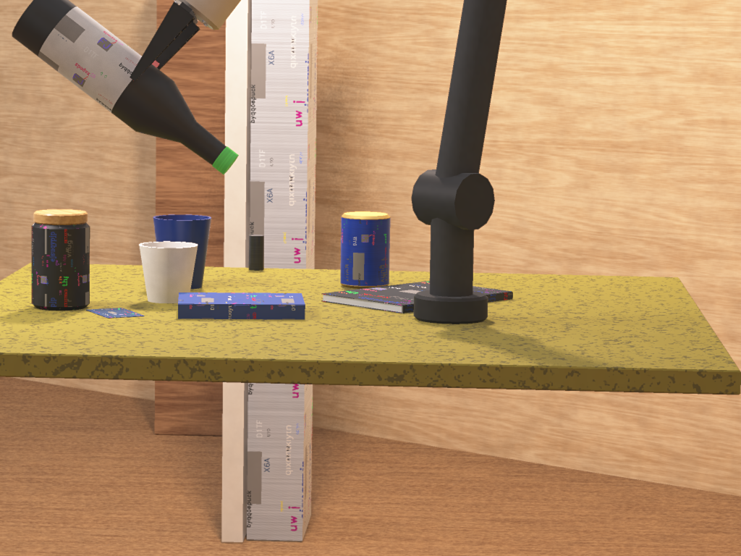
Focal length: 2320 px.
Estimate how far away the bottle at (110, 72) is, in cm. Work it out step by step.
Actual size ≈ 30.4 cm
Edge pixels: (26, 8), (231, 165)
Apparent size = sqrt((231 - 26)^2 + (165 - 8)^2) = 258 px
Depth = focal length * actual size / apparent size = 2320 * 30.4 / 258 = 273.4 cm
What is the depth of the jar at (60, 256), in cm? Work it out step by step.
Actual size ≈ 13.8 cm
Edge pixels: (60, 209), (60, 310)
Apparent size = 310 - 209 = 101 px
Depth = focal length * actual size / apparent size = 2320 * 13.8 / 101 = 317.0 cm
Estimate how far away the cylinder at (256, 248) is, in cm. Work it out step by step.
Actual size ≈ 5.7 cm
Edge pixels: (256, 234), (256, 270)
Apparent size = 270 - 234 = 36 px
Depth = focal length * actual size / apparent size = 2320 * 5.7 / 36 = 367.3 cm
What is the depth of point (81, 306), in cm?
321.3
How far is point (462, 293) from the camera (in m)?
3.152
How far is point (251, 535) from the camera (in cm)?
514.1
